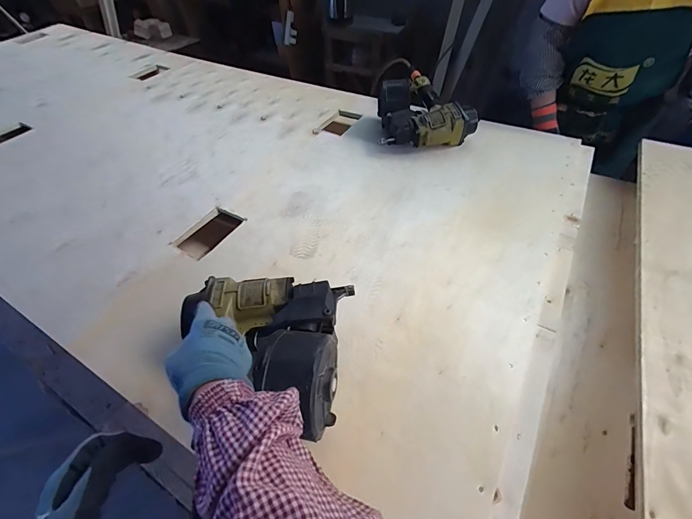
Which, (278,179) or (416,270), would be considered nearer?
(416,270)

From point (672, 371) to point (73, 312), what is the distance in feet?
3.250

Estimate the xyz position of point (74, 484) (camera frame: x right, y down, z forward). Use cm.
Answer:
(-24.7, 20.5, 30.1)

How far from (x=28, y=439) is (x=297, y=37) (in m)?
2.370

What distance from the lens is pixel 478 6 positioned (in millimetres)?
1793

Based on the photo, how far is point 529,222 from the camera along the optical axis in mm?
714

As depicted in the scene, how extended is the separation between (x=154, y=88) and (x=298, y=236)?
3.383 ft

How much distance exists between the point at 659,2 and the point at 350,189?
0.847 meters

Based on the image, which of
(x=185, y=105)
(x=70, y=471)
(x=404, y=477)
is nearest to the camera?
(x=70, y=471)

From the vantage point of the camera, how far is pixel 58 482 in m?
0.307

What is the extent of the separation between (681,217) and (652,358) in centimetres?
39.9

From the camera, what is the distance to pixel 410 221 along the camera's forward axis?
2.397 feet

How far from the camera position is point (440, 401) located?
0.491 m

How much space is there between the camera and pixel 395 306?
0.601 meters

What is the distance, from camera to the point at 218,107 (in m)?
1.148

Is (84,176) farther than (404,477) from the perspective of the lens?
Yes

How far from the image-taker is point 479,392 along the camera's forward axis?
0.494 metres

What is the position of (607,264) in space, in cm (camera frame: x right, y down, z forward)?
(58.7, 1.2, 74.3)

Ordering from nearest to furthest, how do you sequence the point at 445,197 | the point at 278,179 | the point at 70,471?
the point at 70,471 → the point at 445,197 → the point at 278,179

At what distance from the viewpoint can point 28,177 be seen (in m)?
0.864

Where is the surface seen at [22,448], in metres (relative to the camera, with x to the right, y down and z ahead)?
(-1.133, 0.660, 1.159)

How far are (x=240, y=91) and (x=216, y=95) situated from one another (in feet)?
0.289

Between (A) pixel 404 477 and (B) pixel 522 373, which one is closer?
(A) pixel 404 477
